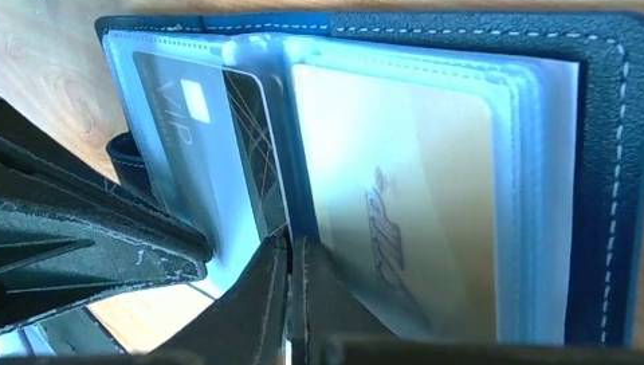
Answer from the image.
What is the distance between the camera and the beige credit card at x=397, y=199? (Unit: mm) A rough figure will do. Roughly 113 mm.
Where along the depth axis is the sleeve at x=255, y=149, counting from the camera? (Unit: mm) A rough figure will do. Roughly 140 mm.
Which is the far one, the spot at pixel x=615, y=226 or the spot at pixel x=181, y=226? The spot at pixel x=181, y=226.
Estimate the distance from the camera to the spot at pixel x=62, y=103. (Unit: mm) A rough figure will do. Roughly 251 mm.
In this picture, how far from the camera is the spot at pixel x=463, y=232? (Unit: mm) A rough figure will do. Roughly 104 mm.
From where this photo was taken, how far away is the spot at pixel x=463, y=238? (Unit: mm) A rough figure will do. Roughly 105 mm.
